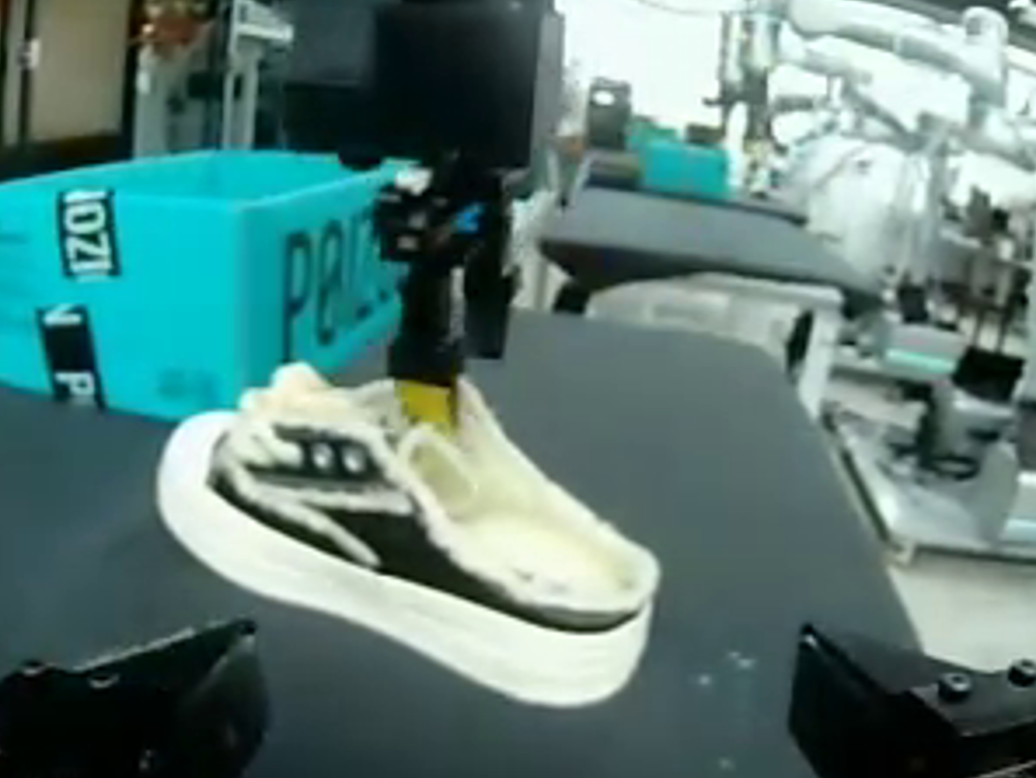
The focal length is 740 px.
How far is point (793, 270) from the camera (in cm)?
137.9
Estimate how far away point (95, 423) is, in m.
0.457
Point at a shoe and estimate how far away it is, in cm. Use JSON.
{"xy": [361, 514], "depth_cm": 29.0}
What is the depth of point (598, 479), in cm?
47.5
